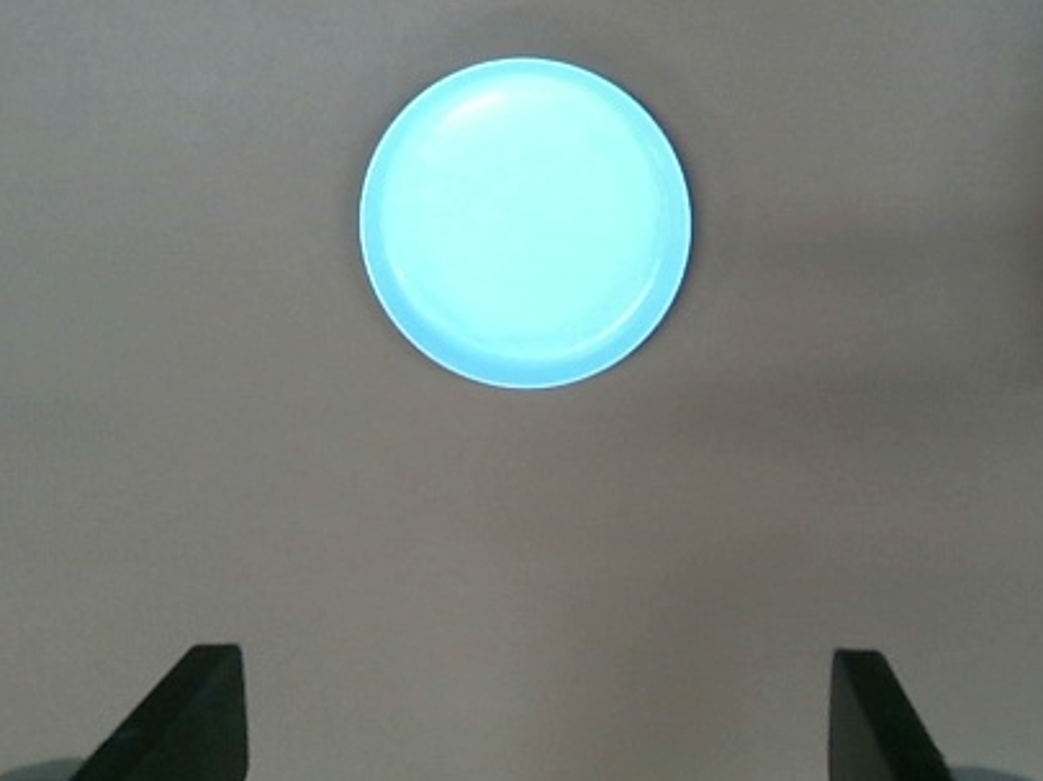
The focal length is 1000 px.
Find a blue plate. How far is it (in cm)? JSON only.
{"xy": [525, 191], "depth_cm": 56.9}
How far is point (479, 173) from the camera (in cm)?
56.7
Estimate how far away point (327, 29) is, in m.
0.554
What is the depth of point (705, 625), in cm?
62.9
